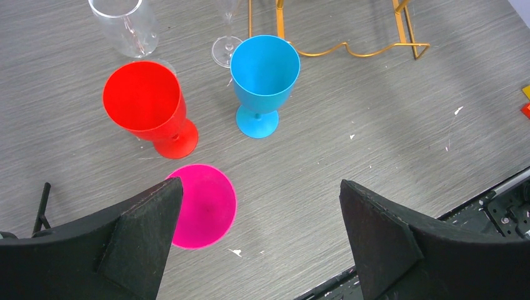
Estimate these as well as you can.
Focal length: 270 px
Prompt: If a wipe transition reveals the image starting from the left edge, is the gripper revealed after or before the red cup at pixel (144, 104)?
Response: after

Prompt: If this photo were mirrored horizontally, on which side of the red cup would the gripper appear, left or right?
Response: left

